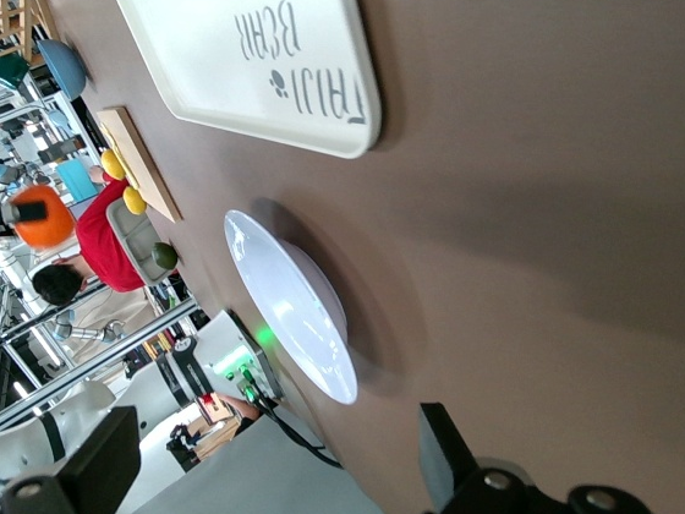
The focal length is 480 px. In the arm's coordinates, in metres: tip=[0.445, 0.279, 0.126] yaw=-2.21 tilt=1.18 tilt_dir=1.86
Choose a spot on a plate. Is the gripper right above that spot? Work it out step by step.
Plate: pixel (290, 290)
Going straight down, the gripper lands at: (518, 238)
Gap right in the picture ≈ -0.172 m
Gap up in the picture ≈ -0.276 m
Picture right, in the arm's axes = (cos(yaw), sin(yaw)) = (cos(-2.21), sin(-2.21)) = (-0.597, -0.803)
Picture up, in the arm's axes = (-sin(yaw), cos(yaw)) = (0.803, -0.597)
Move = gap right × picture right + gap up × picture up = -0.172 × (-0.597, -0.803) + (-0.276) × (0.803, -0.597) = (-0.119, 0.303) m
New position = tip + move = (0.445, 0.279) + (-0.119, 0.303) = (0.326, 0.582) m
Length of the move = √((-0.119)² + 0.303²) = 0.326 m
Lined up (within 0.02 m)? 0.326 ≥ 0.02, so no
